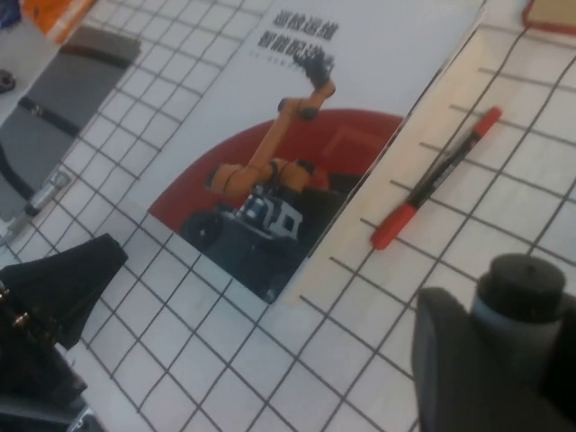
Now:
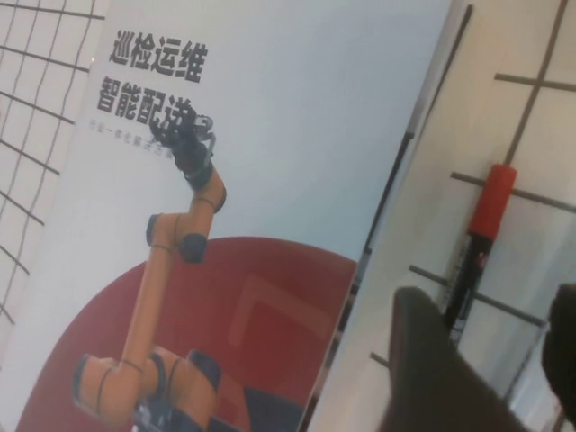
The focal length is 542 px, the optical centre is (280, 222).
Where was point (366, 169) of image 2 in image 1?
[416, 82]
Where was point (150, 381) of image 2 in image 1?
[266, 173]
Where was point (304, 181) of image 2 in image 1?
[383, 86]
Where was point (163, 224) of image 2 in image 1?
[290, 102]
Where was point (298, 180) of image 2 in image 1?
[379, 86]
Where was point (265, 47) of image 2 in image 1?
[374, 29]
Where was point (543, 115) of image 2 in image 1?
[496, 86]
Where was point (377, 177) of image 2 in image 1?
[421, 86]
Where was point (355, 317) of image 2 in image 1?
[395, 145]
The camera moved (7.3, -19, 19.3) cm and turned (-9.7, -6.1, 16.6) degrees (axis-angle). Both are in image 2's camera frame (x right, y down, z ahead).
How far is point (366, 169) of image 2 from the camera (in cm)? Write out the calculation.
Match in image 1: (416, 82)
Lens distortion: small
With the camera's turn undone = (416, 82) rotated by (9.7, 6.1, -16.6) degrees = (425, -73)
Disparity in y = -73 - 169 = -242 px
Pixels from centre = -73 - 222 = -295 px
Depth = (focal length · move down - pixels from centre · move ahead) / disparity = (542 · (-19) - (-295) · 19.3) / (-242) = (-10298 - (-5693.5)) / (-242) = -4604.5 / (-242) = 19.0 cm
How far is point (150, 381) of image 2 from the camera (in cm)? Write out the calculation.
Match in image 1: (266, 173)
Lens distortion: small
With the camera's turn undone = (266, 173) rotated by (9.7, 6.1, -16.6) degrees = (296, 77)
Disparity in y = 77 - 381 = -304 px
Pixels from centre = 77 - 222 = -145 px
Depth = (focal length · move down - pixels from centre · move ahead) / disparity = (542 · (-19) - (-145) · 19.3) / (-304) = (-10298 - (-2798.5)) / (-304) = -7499.5 / (-304) = 24.7 cm
